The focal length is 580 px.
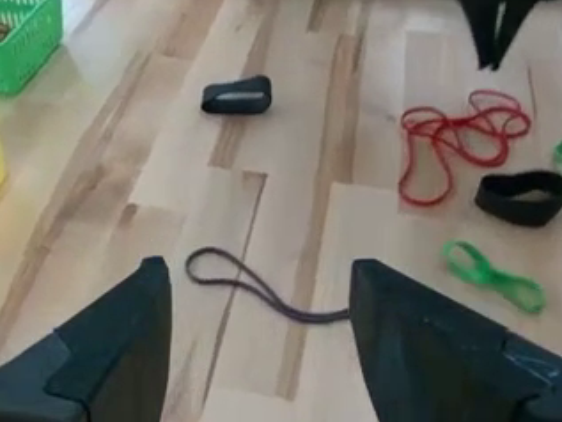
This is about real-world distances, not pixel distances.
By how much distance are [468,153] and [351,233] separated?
4.40 inches

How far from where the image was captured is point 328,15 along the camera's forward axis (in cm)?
53.4

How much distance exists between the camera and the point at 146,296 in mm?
87

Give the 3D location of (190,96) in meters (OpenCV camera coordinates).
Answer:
(-0.073, -0.092, 0.452)

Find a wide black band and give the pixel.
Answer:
[525,195]

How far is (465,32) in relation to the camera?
0.511 m

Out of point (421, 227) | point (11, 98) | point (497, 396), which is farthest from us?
point (11, 98)

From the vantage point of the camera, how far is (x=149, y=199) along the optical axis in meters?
0.378

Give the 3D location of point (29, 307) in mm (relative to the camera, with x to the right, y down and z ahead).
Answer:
(-147, 56, 321)

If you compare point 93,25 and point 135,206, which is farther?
point 93,25

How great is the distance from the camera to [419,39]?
1.657ft

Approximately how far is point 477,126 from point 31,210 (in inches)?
12.52

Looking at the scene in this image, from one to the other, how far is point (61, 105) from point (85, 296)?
0.191 m

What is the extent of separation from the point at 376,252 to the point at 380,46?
0.221 meters

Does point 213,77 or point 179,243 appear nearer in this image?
point 179,243

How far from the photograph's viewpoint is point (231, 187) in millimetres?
387

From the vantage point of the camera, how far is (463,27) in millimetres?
518

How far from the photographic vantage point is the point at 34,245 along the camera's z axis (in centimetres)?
35.1
